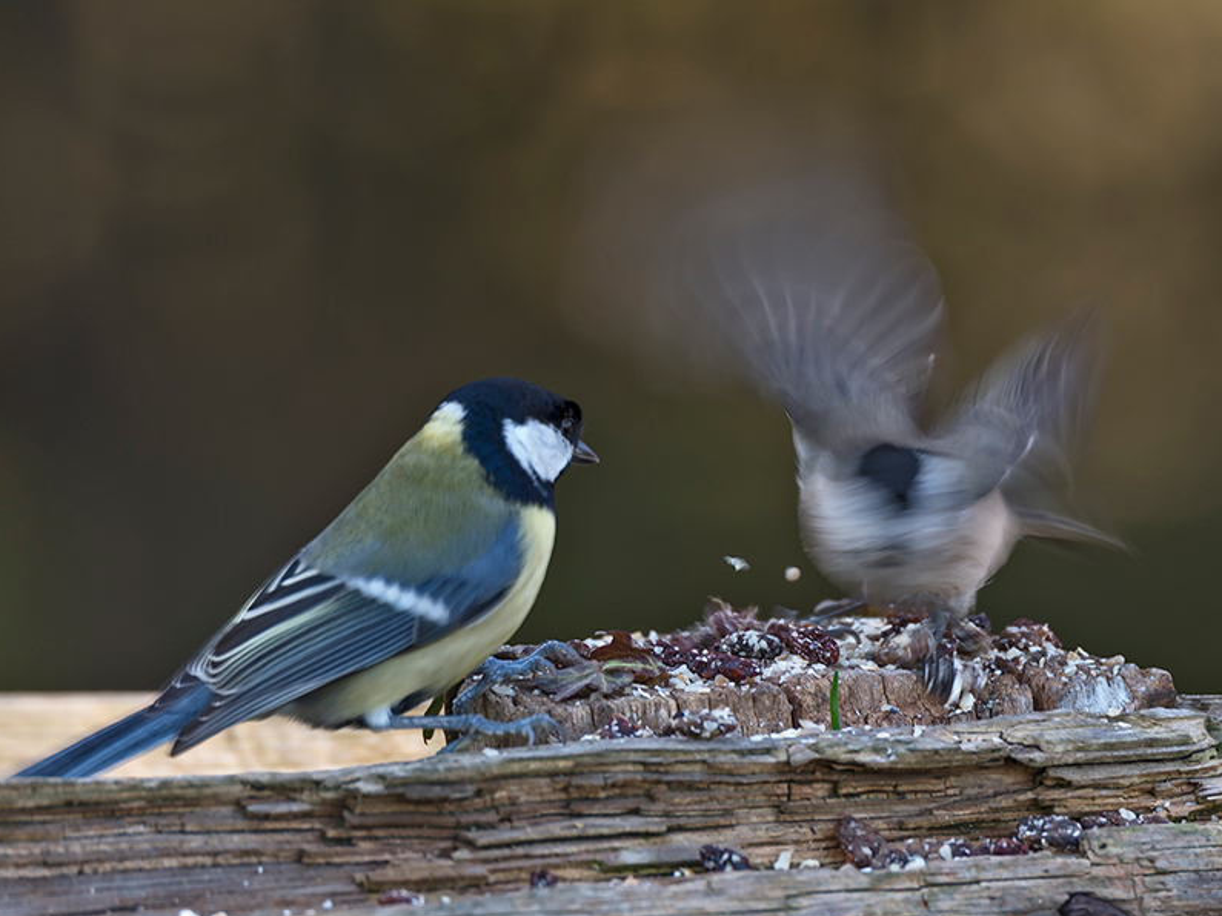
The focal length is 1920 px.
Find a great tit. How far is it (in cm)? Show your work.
Location: (381, 590)
Opposite edges: (22, 775), (580, 434)
Size in pixels = √((580 − 22)² + (775 − 434)²) = 654 px
Physical size ≈ 13.3 cm
Depth = focal length × physical size / size in pixels = 1920 × 13.3 / 654 = 39.0 cm
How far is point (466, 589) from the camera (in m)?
0.388
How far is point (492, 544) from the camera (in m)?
0.396
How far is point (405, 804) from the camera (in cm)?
31.7
